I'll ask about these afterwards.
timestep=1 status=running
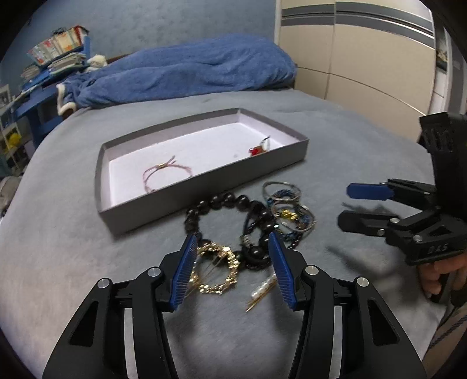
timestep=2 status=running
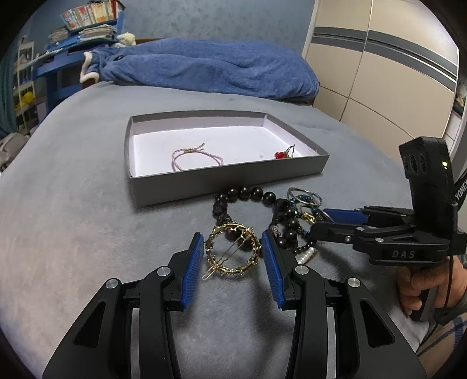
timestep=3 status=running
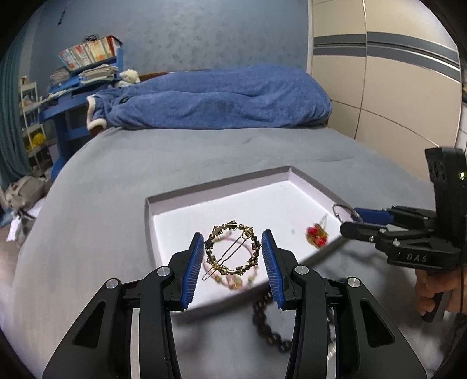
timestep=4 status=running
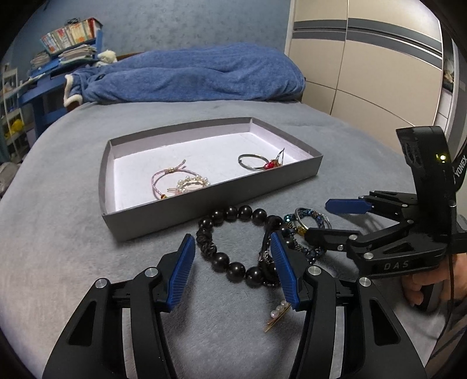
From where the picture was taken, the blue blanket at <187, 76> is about 756 mm away.
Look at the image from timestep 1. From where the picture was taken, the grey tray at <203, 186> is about 182 mm away.
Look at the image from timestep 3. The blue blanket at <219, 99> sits 828 mm from the camera.
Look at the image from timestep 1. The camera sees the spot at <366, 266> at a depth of 128 mm.
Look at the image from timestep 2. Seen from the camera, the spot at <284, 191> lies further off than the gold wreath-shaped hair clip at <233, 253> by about 83 mm.
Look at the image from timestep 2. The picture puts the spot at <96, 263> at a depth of 104 mm.
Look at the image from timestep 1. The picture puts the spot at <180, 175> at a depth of 230 mm.
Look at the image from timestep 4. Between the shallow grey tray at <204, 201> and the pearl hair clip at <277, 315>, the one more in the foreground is the pearl hair clip.
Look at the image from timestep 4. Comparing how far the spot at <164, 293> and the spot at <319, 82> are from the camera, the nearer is the spot at <164, 293>.
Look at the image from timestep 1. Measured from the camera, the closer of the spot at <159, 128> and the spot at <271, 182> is the spot at <271, 182>.
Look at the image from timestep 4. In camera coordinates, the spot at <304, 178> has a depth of 258 mm.
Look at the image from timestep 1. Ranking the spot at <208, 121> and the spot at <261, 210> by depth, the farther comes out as the spot at <208, 121>.
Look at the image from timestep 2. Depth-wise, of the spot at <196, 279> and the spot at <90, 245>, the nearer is the spot at <196, 279>.
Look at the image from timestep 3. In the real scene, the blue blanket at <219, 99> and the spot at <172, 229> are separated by 782 mm, point to point.
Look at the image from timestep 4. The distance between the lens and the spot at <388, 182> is 298 mm.
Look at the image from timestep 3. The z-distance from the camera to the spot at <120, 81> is 1063 mm.
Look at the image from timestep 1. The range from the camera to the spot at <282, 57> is 828 mm.
